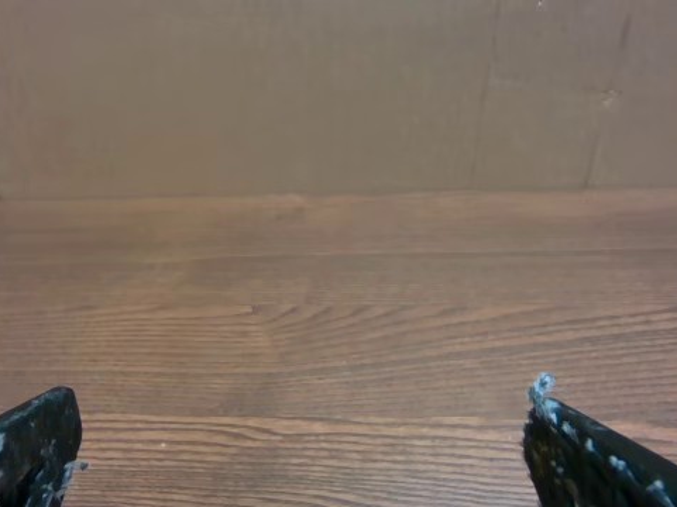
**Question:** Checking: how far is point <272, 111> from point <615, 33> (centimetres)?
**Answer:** around 40.1 centimetres

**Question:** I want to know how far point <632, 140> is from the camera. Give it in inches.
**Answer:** around 23.2 inches

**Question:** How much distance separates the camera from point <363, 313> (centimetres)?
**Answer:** around 38.8 centimetres

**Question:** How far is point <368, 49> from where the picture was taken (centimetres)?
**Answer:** around 53.7 centimetres

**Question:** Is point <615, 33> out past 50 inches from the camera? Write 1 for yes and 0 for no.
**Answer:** 0

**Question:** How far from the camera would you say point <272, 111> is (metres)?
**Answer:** around 0.572 metres

